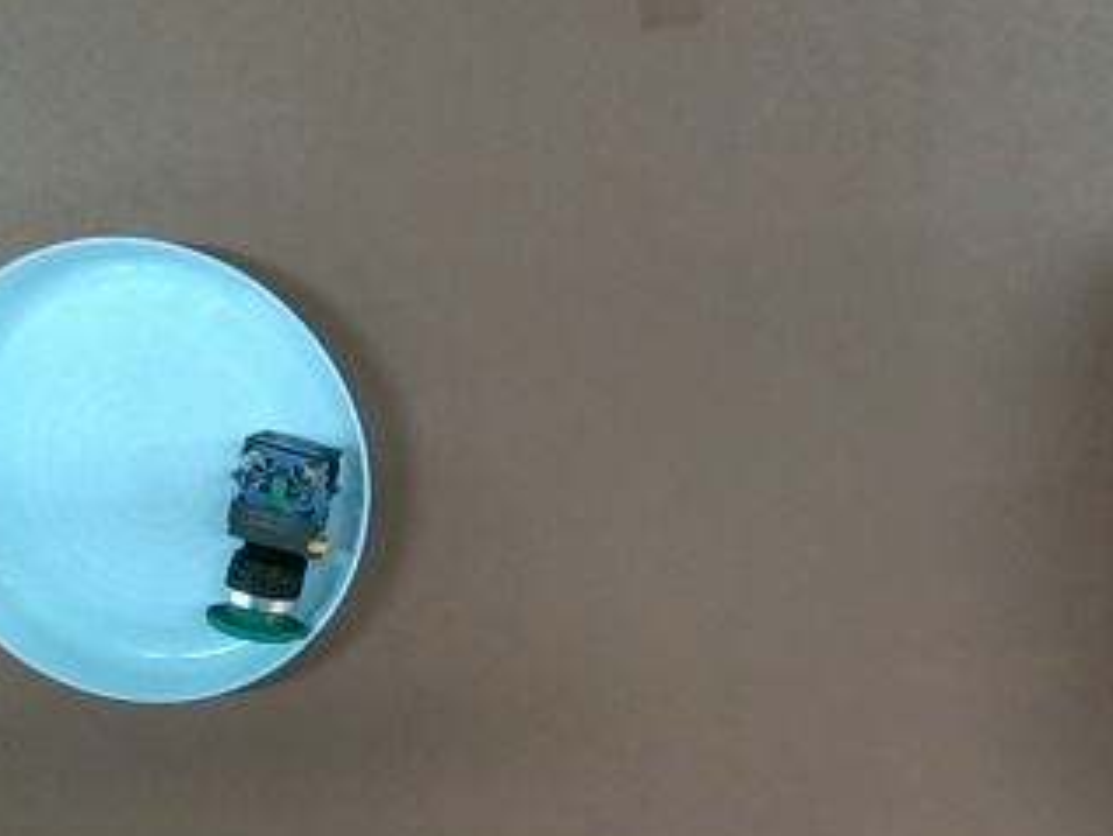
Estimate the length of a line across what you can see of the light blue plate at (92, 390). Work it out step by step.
True size ≈ 18.5 cm
Edge pixels: (138, 239), (138, 701)
Size in the image = 701 − 239 = 462 px
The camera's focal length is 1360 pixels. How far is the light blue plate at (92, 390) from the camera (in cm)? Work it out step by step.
Distance = focal length × true size ÷ size in the image = 1360 × 18.5 ÷ 462 = 54.5 cm
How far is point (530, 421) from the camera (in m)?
0.54
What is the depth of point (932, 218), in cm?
51.3
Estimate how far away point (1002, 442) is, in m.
0.53
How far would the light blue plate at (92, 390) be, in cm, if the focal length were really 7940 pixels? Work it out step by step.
Distance = focal length × true size ÷ size in the image = 7940 × 18.5 ÷ 462 = 317.9 cm
